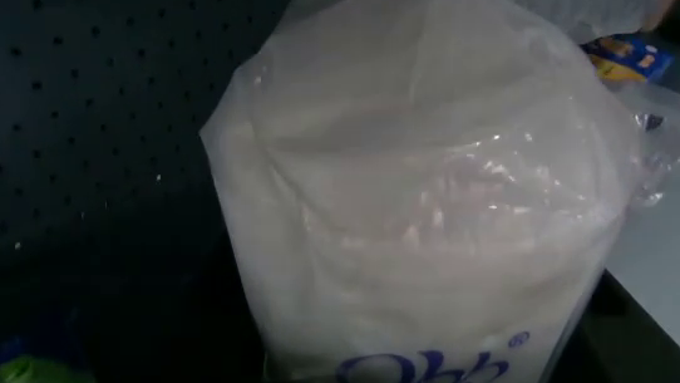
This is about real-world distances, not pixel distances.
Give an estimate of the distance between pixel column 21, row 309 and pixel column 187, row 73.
0.246 metres

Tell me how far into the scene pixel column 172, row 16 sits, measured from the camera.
0.346 metres

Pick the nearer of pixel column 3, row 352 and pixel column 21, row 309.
pixel column 3, row 352

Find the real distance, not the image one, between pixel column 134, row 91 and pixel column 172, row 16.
0.070 metres

